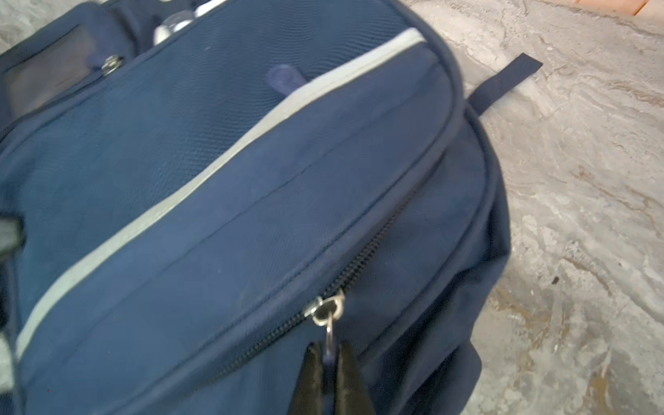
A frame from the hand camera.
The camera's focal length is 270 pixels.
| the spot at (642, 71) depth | 28.4 centimetres |
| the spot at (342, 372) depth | 7.9 centimetres |
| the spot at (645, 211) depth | 23.7 centimetres |
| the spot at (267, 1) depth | 14.2 centimetres |
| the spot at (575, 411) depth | 19.4 centimetres |
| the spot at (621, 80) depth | 28.1 centimetres |
